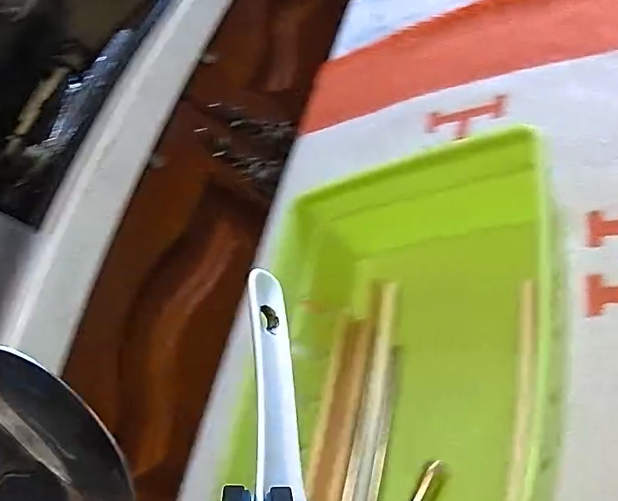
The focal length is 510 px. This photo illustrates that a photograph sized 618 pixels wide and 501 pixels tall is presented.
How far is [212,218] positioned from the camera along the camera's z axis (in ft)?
1.49

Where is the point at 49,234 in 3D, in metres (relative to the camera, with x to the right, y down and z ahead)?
(-0.194, -0.020, 0.354)

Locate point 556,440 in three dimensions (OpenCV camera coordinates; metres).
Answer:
(0.083, 0.057, 0.145)

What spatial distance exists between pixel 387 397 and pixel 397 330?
0.099 ft

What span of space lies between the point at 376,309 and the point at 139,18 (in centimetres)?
57.2

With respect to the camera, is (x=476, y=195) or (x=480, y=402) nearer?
(x=480, y=402)

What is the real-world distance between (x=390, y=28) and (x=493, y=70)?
128 mm

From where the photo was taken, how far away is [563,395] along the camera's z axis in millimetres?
153

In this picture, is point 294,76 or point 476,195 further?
point 294,76

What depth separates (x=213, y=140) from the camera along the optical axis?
464 mm

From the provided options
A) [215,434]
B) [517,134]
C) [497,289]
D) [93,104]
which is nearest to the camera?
[517,134]

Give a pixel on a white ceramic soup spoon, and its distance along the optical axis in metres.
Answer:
[272,373], 0.127 metres

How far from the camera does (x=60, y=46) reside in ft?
1.85

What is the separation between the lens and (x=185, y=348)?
1.351ft

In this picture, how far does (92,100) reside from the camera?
0.50 metres

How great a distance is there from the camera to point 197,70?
1.513 feet

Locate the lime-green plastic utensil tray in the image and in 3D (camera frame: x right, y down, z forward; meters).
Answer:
[463,340], at (0.060, 0.032, 0.189)

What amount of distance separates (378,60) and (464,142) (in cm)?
19.2

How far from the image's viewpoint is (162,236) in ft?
1.34
